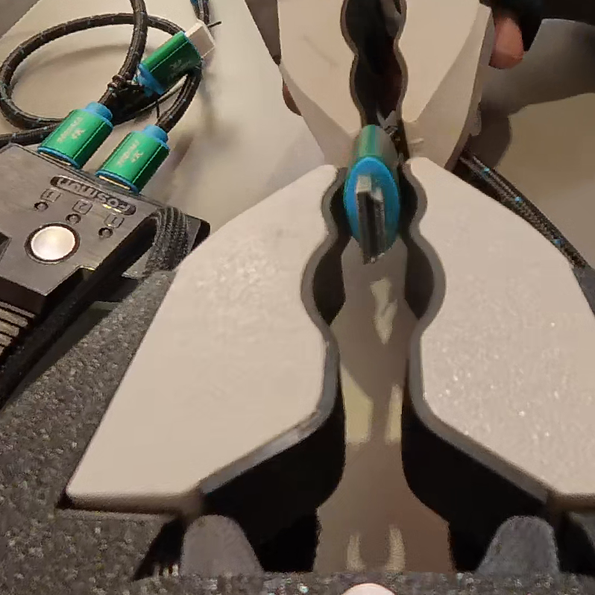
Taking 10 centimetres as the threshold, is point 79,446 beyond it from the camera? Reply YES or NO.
NO.
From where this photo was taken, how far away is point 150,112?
About 31.1 centimetres.
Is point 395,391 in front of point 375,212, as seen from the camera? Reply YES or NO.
NO.
